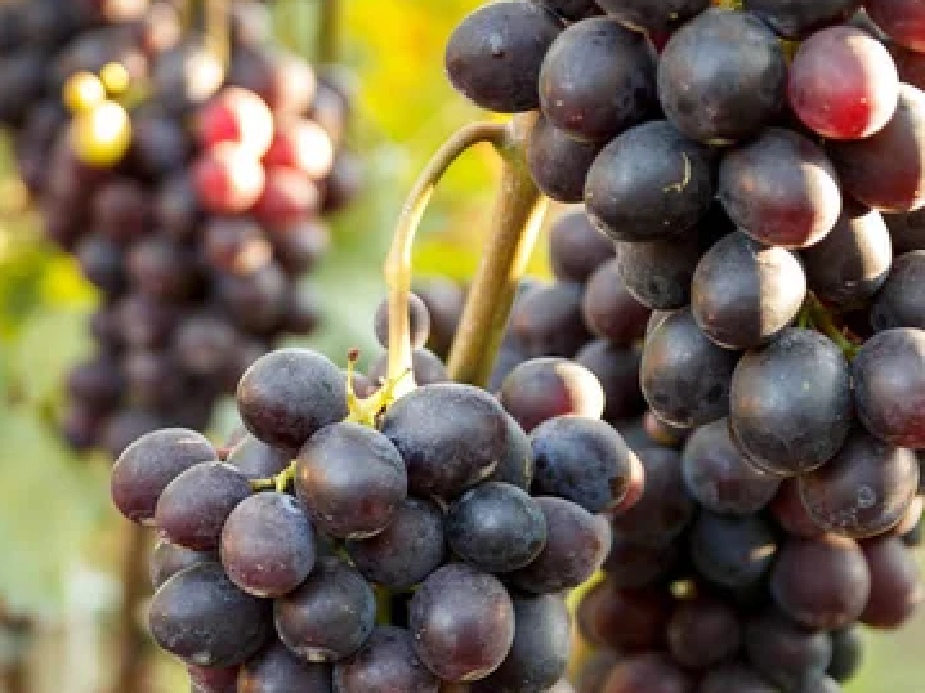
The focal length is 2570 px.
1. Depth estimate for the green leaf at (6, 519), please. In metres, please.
Around 1.065 m
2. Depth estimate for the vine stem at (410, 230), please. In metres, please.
Around 0.577 m
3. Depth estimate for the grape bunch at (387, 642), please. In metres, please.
Around 0.562 m
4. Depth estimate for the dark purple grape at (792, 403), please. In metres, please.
Around 0.540 m
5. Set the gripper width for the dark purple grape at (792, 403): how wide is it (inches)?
Around 1.0 in
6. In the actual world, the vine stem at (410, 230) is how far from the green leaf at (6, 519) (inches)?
Around 20.4 in
